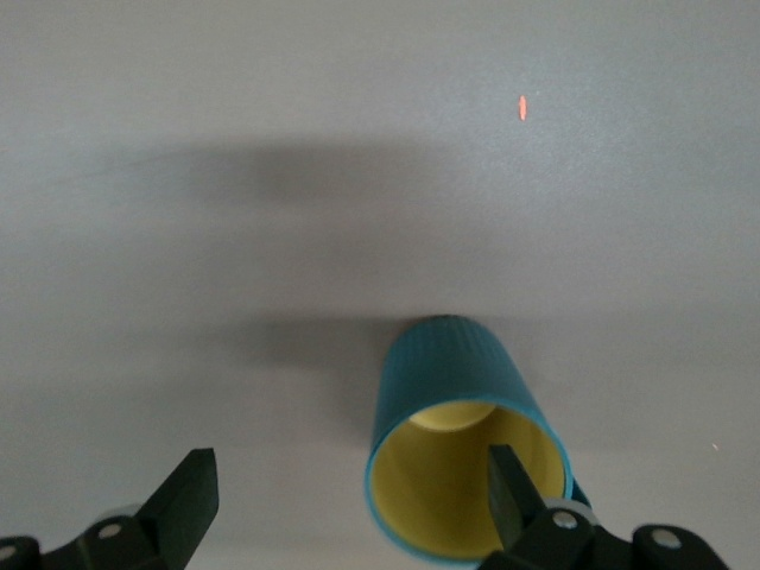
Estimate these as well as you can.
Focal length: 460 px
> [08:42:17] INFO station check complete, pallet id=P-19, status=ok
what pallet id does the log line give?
the pallet id in the log is P-19.
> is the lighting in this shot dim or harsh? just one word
dim
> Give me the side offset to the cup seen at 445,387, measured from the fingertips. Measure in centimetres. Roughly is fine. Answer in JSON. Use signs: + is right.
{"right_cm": 4}
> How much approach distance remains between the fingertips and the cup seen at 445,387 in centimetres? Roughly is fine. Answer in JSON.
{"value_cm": 3}
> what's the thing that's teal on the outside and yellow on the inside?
it's a cup with a ribbed outside.
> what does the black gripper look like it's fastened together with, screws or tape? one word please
screws
